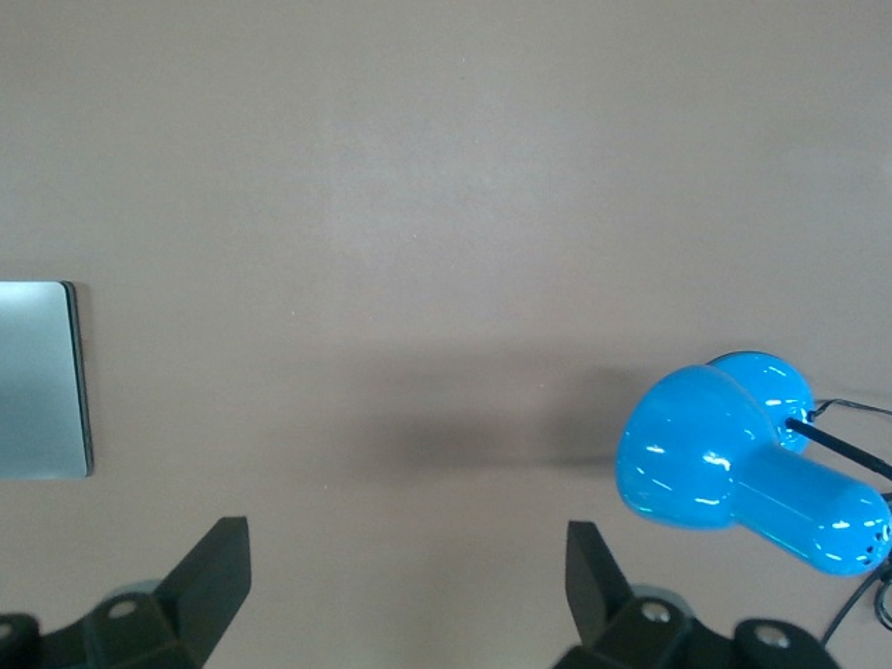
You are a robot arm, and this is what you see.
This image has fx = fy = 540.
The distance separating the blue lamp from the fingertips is 0.237 meters.
